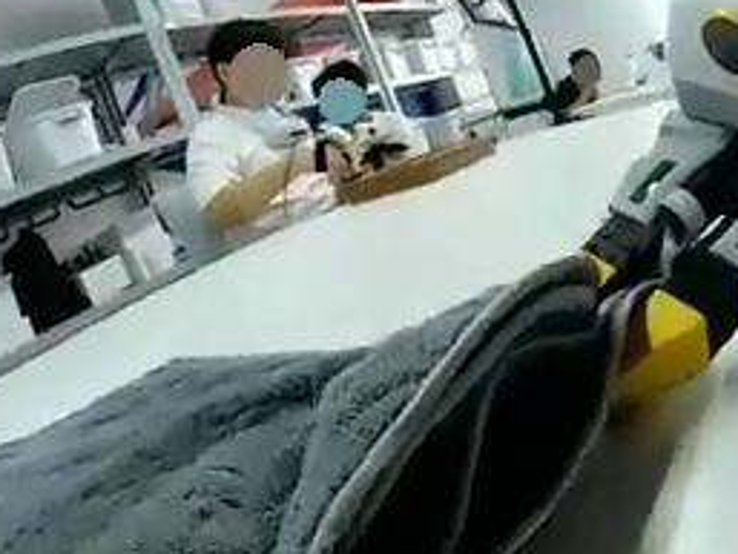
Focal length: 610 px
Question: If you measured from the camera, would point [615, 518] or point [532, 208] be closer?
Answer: Point [615, 518] is the nearer one.

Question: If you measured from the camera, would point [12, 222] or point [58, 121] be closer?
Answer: Point [58, 121] is the nearer one.

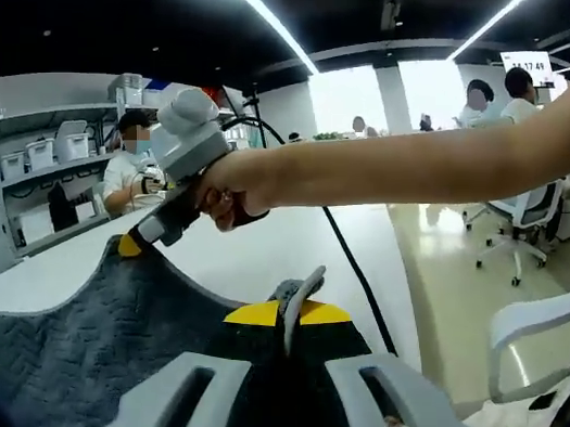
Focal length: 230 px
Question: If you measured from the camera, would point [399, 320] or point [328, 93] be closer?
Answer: Point [399, 320] is the nearer one.

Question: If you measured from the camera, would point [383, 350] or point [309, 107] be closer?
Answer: Point [383, 350] is the nearer one.

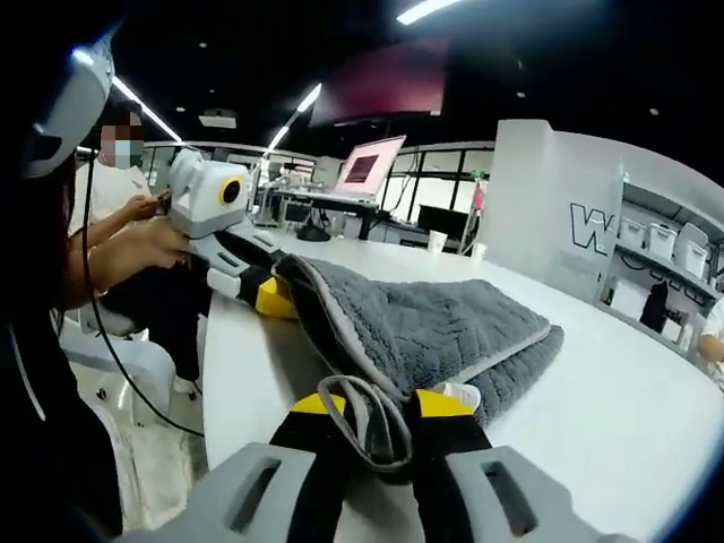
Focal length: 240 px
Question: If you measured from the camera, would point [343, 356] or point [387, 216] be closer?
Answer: Point [343, 356] is the nearer one.

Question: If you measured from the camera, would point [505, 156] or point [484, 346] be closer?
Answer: Point [484, 346] is the nearer one.

